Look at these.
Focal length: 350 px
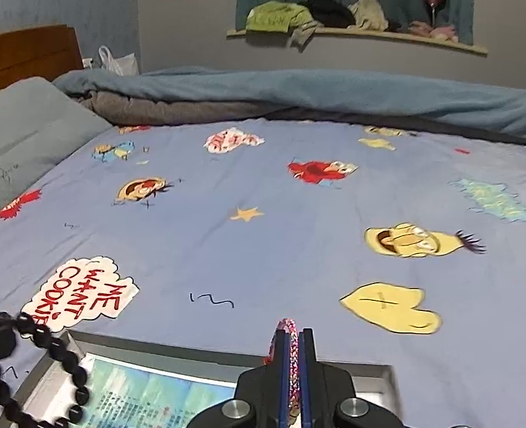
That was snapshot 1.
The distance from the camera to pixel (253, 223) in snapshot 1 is 49 centimeters.
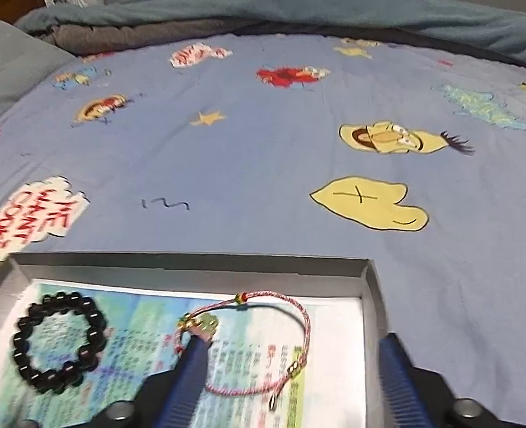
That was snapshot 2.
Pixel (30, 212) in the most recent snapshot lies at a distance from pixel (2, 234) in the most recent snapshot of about 4 centimeters.
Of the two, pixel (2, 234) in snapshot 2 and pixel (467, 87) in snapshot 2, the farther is pixel (467, 87) in snapshot 2.
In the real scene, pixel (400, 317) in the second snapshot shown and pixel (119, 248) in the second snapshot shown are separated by 22 centimeters, point to point.
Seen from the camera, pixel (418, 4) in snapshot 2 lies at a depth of 79 centimeters.
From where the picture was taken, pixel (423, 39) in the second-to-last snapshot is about 175 centimeters away.
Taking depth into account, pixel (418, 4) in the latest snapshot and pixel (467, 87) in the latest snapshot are 45 centimeters apart.
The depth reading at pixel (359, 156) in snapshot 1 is 73 centimeters.
